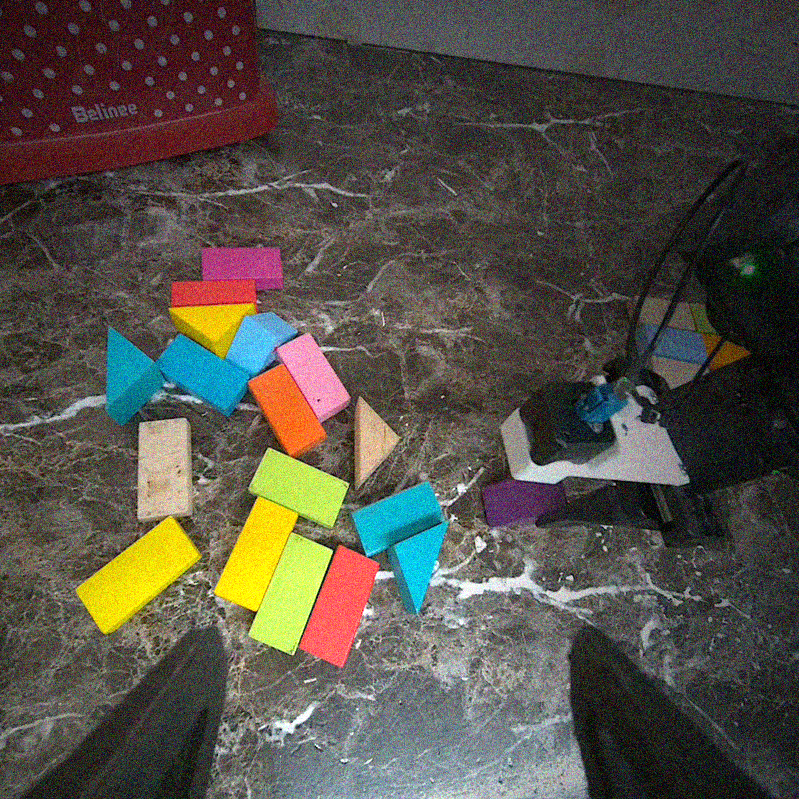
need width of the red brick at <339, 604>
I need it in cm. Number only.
3.0
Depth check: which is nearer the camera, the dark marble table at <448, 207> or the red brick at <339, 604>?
red brick
